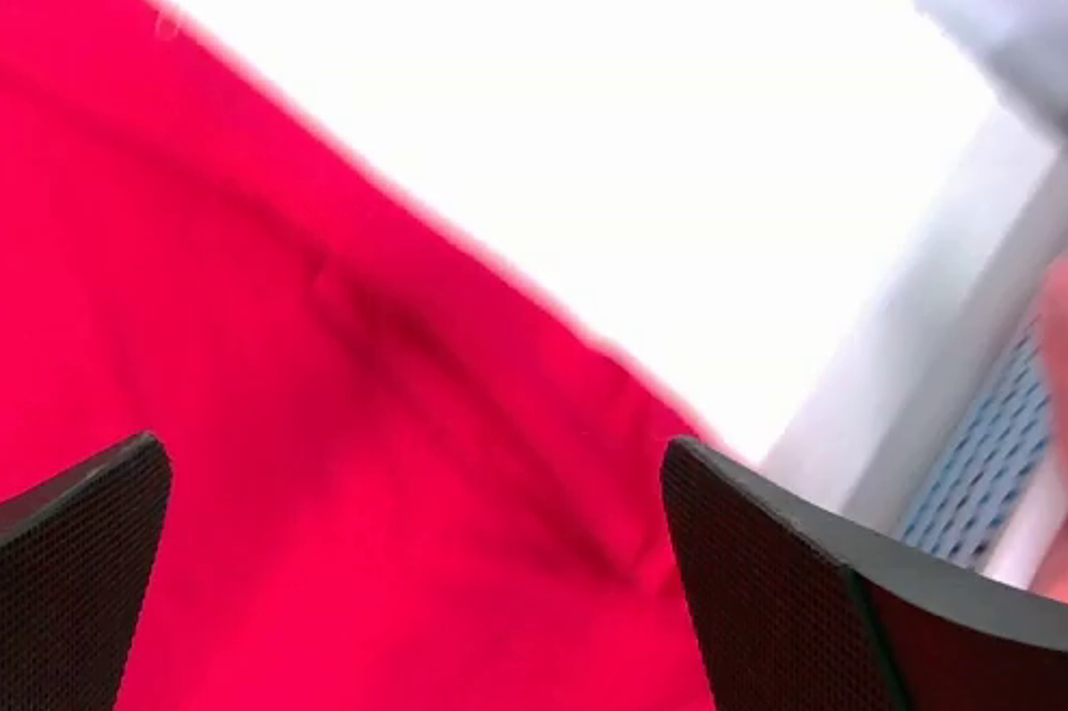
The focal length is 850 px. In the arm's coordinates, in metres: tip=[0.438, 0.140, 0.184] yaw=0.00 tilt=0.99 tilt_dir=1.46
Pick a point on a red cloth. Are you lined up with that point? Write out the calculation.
Red cloth: at (29, 232)
Where the gripper would land, going straight down: (344, 451)
Offset right in the image ≈ -0.114 m
Offset up in the image ≈ 0.077 m
Image right, in the arm's axes = (cos(yaw), sin(yaw)) = (cos(0.00), sin(0.00)) = (1.000, 0.000)
Image up, in the arm's axes = (-sin(yaw), cos(yaw)) = (0.000, 1.000)
Move = offset right · image right + offset up · image up = -0.114 · (1.000, 0.000) + 0.077 · (0.000, 1.000) = (-0.114, 0.077) m
New position = tip + move = (0.438, 0.140) + (-0.114, 0.077) = (0.324, 0.217) m
Distance to move = √((-0.114)² + 0.077²) = 0.138 m
Lined up (within 0.02 m)? 0.138 ≥ 0.02, so no
